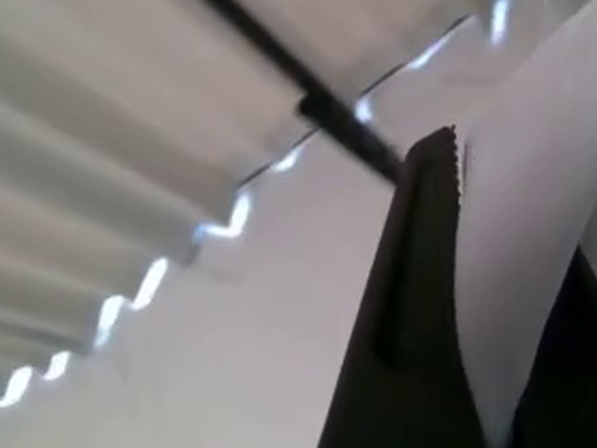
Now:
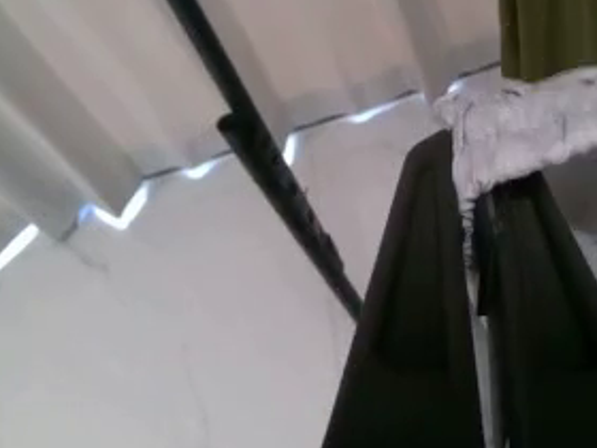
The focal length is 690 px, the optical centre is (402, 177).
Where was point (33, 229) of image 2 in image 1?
[162, 262]
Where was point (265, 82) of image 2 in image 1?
[320, 59]
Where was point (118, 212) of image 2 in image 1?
[226, 223]
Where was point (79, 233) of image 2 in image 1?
[202, 253]
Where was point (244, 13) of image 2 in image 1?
[279, 1]
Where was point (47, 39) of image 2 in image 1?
[114, 87]
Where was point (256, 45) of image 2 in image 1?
[301, 27]
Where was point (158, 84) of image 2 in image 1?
[224, 94]
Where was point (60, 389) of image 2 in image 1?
[234, 394]
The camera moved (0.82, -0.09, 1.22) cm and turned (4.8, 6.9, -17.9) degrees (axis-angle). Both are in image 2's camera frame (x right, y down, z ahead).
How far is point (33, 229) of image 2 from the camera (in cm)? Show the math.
In image 1: (162, 262)
Lens distortion: small
Corrected for the turn = (162, 262) rotated by (-4.8, -6.9, 17.9) degrees = (38, 230)
Shift in x = 38 - 33 = 5 px, too small to triangulate
Depth ≈ 166.1 cm
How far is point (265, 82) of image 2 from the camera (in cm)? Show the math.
In image 1: (320, 59)
Lens distortion: small
Corrected for the turn = (320, 59) rotated by (-4.8, -6.9, 17.9) degrees = (269, 83)
Shift in x = 269 - 265 = 4 px, too small to triangulate
Depth ≈ 154.8 cm
